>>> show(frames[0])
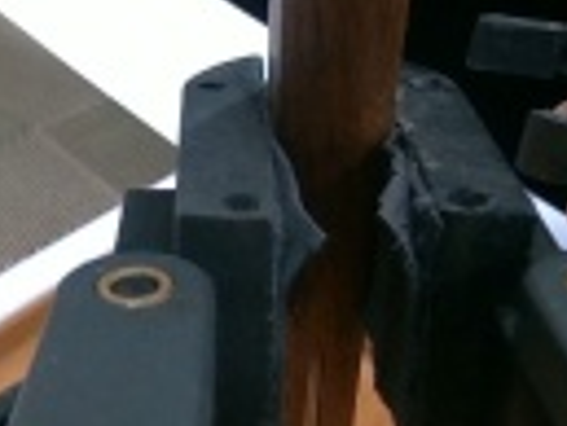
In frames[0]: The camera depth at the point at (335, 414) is 11 cm.
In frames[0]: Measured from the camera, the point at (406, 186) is 9 cm away.
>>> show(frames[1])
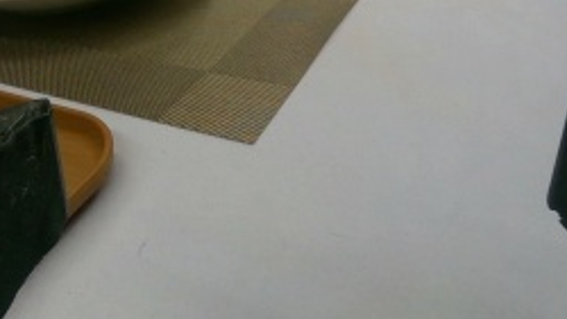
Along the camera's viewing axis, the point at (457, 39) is 30 cm out.
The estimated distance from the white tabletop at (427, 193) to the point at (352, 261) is 5 cm.
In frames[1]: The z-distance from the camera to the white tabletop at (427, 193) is 20 cm.
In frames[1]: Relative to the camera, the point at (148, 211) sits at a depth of 19 cm.
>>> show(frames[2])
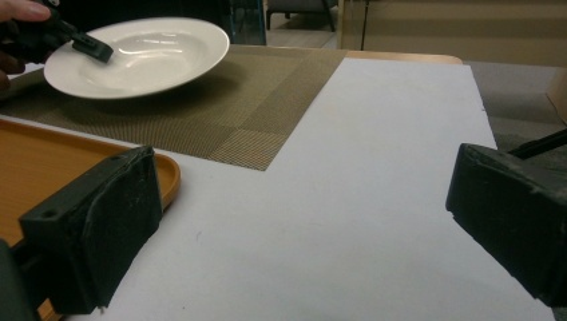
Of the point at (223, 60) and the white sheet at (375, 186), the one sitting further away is the point at (223, 60).
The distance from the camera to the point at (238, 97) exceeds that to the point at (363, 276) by 19 cm.
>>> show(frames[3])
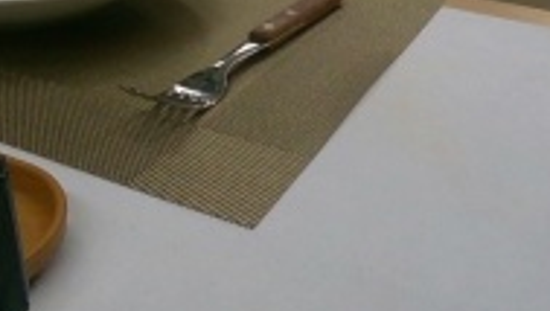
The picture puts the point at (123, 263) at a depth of 20 cm.
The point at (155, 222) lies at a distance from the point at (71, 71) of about 13 cm.
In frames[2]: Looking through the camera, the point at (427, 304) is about 13 cm away.
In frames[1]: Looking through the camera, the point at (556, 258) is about 17 cm away.
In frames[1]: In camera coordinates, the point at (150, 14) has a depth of 34 cm.
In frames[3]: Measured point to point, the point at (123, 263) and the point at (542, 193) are 16 cm apart.
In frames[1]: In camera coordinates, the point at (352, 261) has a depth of 17 cm.
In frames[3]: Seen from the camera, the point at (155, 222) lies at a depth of 22 cm.
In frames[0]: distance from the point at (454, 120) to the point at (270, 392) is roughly 3 cm
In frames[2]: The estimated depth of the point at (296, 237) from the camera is 17 cm.
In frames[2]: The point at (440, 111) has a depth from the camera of 27 cm.
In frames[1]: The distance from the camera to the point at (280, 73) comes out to 27 cm.
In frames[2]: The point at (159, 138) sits 27 cm from the camera.
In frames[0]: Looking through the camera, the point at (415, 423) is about 9 cm away.
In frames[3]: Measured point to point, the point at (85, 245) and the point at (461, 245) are 12 cm apart.
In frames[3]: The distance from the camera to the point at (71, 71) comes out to 31 cm.
